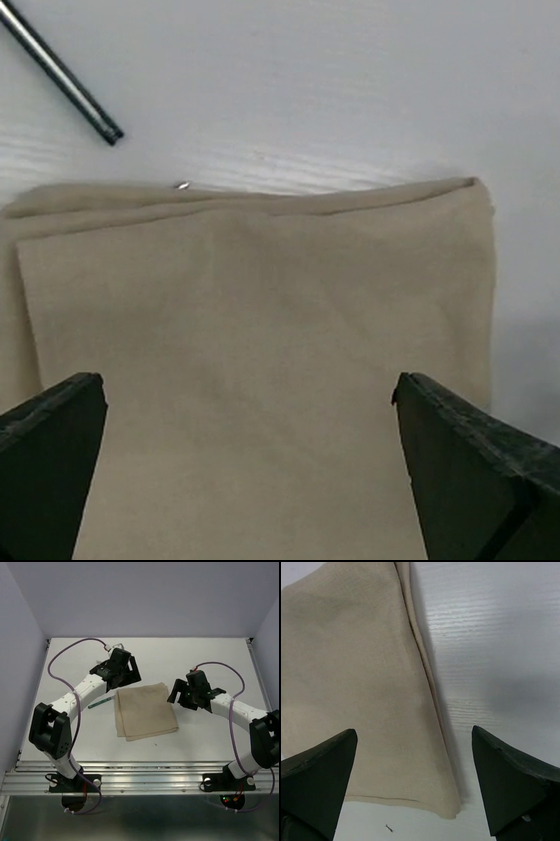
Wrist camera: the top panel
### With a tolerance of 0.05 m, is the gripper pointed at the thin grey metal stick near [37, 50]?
no

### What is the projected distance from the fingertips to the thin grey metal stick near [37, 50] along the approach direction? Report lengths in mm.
approx. 149 mm

